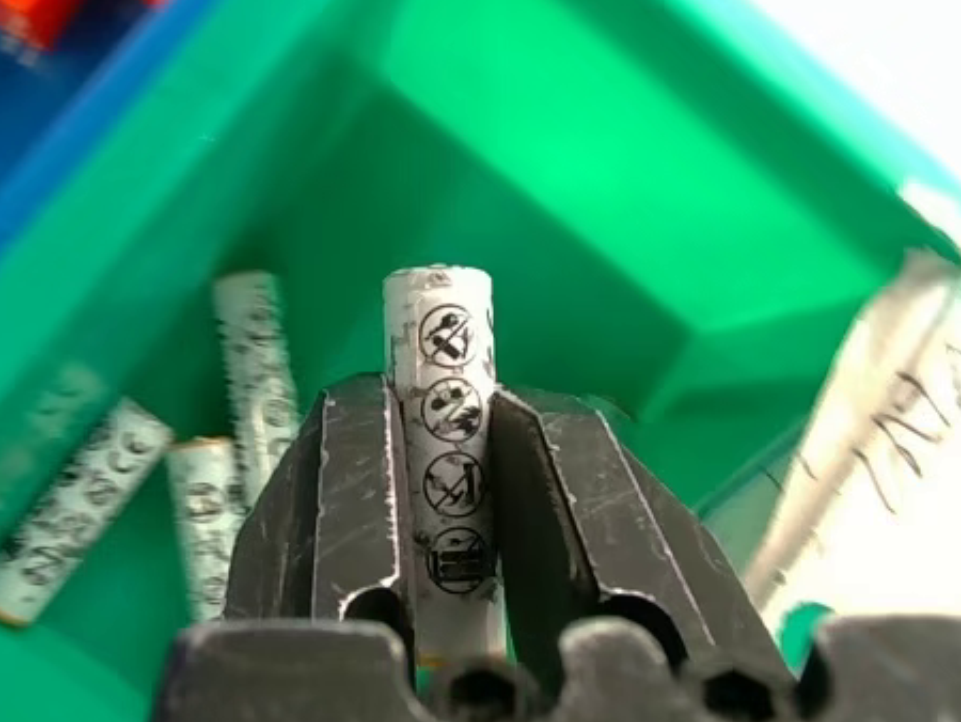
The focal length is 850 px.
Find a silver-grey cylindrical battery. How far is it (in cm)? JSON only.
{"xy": [246, 297], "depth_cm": 16.7}
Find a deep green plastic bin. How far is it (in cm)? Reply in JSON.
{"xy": [464, 69], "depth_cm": 15.8}
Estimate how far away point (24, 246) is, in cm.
10.2
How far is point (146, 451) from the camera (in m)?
0.16
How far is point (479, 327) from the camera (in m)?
0.10
